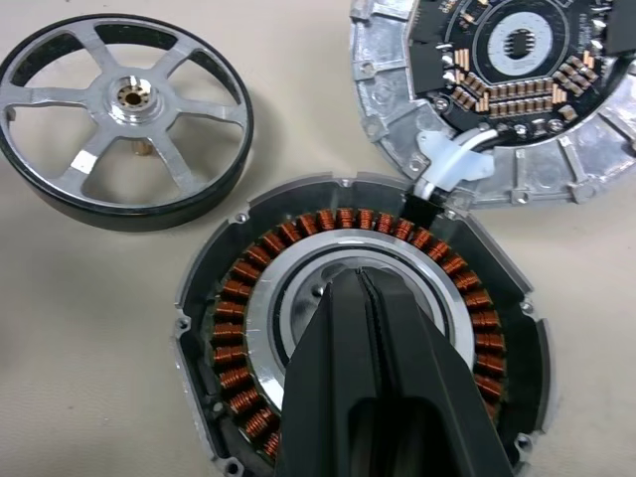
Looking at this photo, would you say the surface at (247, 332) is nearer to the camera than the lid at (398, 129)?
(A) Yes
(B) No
A
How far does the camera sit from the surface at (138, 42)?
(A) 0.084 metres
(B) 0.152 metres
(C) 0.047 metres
B
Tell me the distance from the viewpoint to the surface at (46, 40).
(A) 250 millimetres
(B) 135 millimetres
B
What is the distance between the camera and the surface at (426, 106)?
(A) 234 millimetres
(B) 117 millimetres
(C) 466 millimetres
B
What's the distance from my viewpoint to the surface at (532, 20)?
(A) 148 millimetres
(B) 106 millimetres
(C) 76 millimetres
B
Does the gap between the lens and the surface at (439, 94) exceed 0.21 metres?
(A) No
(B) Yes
A
